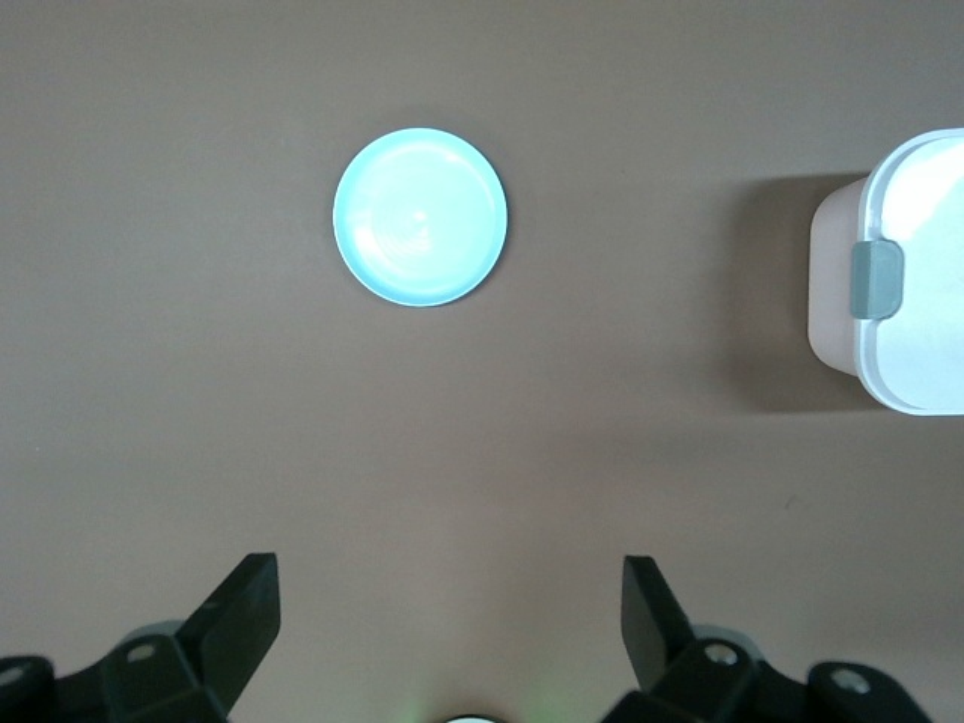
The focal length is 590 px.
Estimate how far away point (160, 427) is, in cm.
67.5
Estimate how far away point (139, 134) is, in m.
0.630
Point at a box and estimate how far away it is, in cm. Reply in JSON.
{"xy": [904, 288], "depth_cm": 48.3}
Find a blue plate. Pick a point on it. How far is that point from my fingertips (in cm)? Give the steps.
Where the fingertips would meet: at (450, 588), depth ≈ 16.4 cm
Blue plate: at (422, 217), depth ≈ 62.9 cm
Forward = object depth - fingertip depth = 62.9 - 16.4 = 46.5 cm
Right of the fingertips ≈ -5.9 cm
Down from the fingertips ≈ -22.4 cm
Total distance = √(forward² + right² + down²) = √(46.5² + (-5.9)² + (-22.4)²) = 52.0 cm
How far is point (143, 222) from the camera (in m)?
0.643
